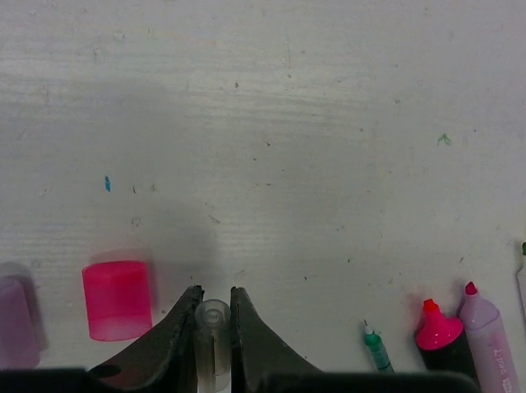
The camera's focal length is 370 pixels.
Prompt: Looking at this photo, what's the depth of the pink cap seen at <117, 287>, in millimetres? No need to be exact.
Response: 153

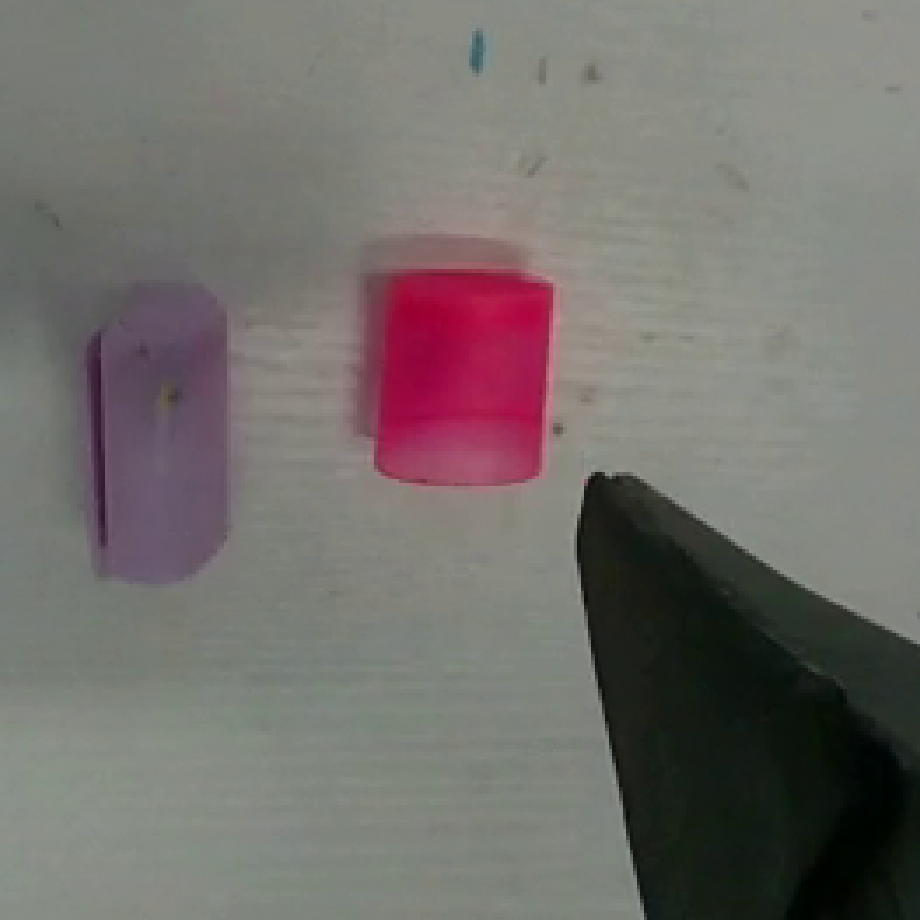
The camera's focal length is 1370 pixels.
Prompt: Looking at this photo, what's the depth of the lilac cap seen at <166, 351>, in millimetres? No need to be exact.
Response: 190

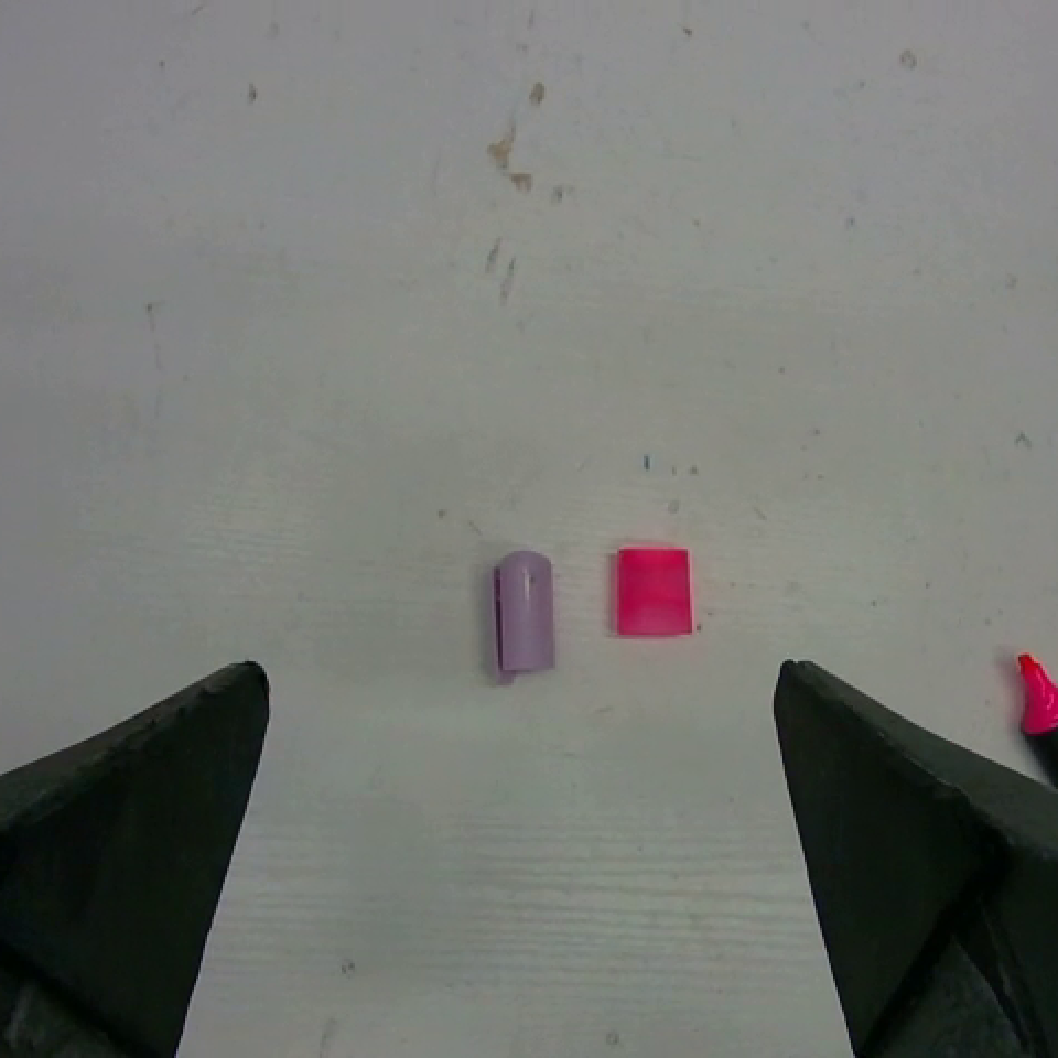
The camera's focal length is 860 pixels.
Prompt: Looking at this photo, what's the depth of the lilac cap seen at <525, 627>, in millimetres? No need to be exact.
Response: 285

